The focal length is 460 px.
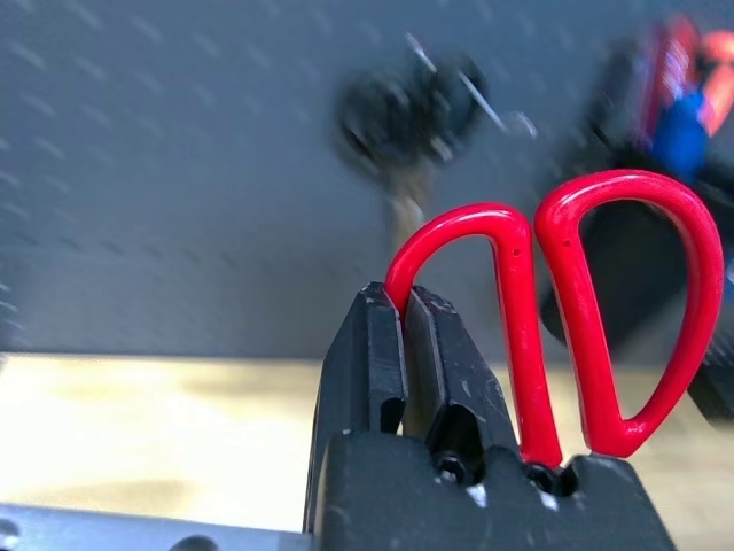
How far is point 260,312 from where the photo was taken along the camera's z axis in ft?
1.142

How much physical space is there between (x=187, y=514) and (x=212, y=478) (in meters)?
0.030

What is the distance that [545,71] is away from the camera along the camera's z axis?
232 millimetres

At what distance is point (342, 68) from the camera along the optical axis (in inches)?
8.36

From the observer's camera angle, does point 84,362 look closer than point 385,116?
No

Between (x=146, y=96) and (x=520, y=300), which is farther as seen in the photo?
(x=146, y=96)

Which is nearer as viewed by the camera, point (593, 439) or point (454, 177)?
point (593, 439)

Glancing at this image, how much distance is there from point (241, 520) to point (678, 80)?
0.381m

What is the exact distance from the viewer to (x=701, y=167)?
20.1 cm

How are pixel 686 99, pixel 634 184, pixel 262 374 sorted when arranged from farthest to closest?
pixel 262 374 → pixel 686 99 → pixel 634 184

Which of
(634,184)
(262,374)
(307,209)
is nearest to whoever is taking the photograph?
(634,184)

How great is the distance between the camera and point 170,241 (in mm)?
276

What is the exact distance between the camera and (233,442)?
1.227 ft

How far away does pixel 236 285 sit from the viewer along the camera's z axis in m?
0.318

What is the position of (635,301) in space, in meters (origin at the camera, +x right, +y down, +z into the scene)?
(0.151, 0.011, 0.248)

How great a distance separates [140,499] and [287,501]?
10.6 centimetres

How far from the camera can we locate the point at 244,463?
1.201ft

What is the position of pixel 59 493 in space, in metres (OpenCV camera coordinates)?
(-0.214, 0.151, 0.323)

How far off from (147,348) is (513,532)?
14.01 inches

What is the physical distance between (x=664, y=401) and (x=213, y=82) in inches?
8.30

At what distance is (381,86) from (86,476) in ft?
1.115

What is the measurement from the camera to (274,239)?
291 millimetres

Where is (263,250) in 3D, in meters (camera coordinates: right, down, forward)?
(-0.064, -0.019, 0.296)
